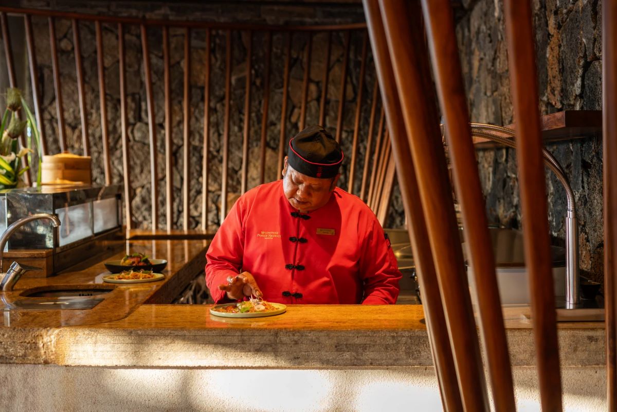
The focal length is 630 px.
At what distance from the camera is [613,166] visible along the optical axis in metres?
0.43

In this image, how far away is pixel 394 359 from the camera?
189 centimetres

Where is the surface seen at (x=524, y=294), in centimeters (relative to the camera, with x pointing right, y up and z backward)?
(74, -30, -218)

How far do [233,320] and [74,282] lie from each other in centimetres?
116

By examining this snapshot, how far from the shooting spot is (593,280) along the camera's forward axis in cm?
250

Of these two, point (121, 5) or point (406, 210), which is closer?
point (406, 210)

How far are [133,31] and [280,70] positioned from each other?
4.50ft

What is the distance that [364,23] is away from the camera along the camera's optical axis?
472 centimetres

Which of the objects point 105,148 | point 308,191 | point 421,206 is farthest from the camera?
point 105,148

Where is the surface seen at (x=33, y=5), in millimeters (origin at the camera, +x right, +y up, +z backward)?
(-2419, 1760, -5566)

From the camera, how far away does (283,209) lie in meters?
2.70

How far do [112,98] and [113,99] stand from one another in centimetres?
2

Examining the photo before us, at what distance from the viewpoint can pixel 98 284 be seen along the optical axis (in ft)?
9.09

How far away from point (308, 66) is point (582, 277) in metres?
2.82

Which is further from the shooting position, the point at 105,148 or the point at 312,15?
the point at 312,15

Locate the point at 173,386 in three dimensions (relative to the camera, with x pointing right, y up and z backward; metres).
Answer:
(-0.41, -0.55, -1.94)

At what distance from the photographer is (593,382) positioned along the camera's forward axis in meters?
1.86

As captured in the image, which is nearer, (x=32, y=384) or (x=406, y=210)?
(x=406, y=210)

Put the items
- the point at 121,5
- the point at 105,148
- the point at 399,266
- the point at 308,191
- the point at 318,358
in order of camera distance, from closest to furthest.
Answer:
the point at 318,358 < the point at 308,191 < the point at 399,266 < the point at 105,148 < the point at 121,5

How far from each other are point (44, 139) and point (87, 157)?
86 cm

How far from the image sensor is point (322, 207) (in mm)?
2732

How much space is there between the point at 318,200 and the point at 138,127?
12.3ft

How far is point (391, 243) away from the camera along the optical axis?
4.37 metres
